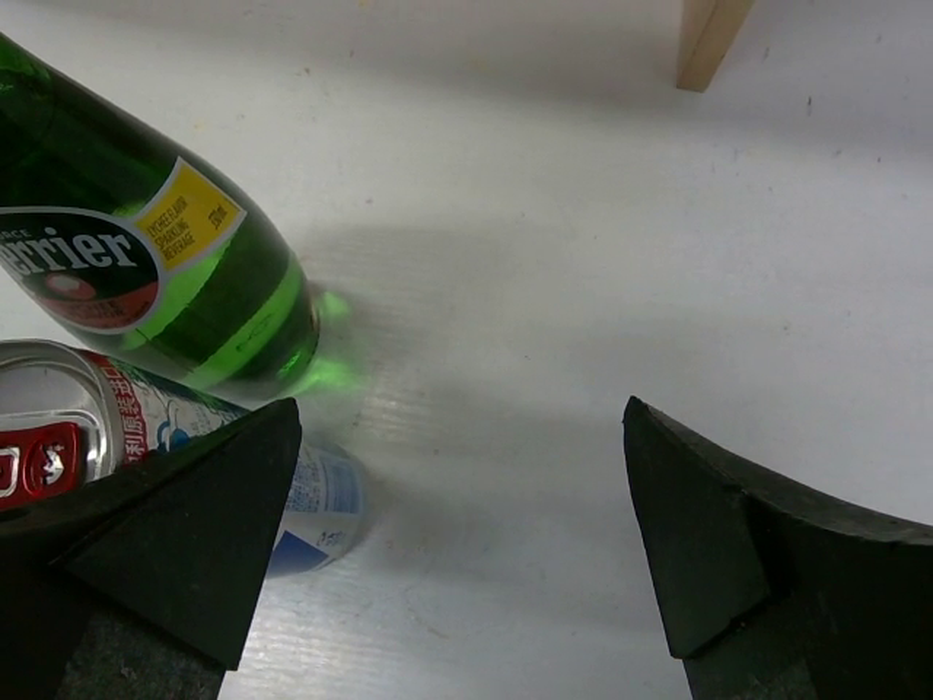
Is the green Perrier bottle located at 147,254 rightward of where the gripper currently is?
No
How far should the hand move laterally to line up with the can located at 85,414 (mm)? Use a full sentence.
The lateral offset of the can located at 85,414 from the gripper fingertips is 68 millimeters left.
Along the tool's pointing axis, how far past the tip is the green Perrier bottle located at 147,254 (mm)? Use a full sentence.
Looking down the gripper's axis, the fingertips are behind the green Perrier bottle located at 147,254 by 22 millimeters.
